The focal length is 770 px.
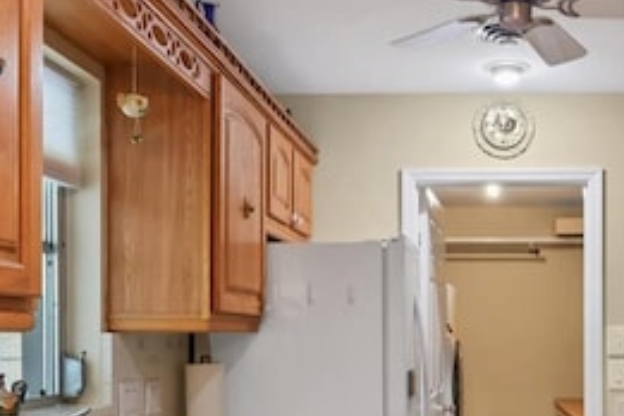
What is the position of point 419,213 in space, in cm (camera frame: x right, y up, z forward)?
(52, -3, 370)

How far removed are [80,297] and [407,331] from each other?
42.5 inches

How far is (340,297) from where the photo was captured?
2.87 m

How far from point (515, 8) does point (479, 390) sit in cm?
459

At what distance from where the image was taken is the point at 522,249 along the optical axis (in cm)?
630

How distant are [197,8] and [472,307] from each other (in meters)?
4.47

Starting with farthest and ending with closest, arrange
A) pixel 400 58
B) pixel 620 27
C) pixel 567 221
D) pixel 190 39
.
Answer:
pixel 567 221
pixel 400 58
pixel 620 27
pixel 190 39

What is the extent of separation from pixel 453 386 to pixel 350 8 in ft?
8.04

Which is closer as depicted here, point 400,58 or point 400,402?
point 400,402

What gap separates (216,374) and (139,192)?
70 cm

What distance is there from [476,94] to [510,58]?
0.53 m

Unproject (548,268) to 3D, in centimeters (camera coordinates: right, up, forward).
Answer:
(200, -50, 630)

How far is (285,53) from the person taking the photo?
3323 mm

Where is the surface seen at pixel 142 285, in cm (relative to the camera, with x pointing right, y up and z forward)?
(-49, -24, 247)

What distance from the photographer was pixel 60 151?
94.6 inches

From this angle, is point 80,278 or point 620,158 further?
point 620,158

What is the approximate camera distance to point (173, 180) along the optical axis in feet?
8.22

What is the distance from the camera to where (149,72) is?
2.47 meters

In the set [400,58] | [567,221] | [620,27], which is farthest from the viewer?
[567,221]

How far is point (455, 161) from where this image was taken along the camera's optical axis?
3.65 metres

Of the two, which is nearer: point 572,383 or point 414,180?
point 414,180

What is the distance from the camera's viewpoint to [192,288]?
2415mm

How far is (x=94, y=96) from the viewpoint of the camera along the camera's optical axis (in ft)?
8.17
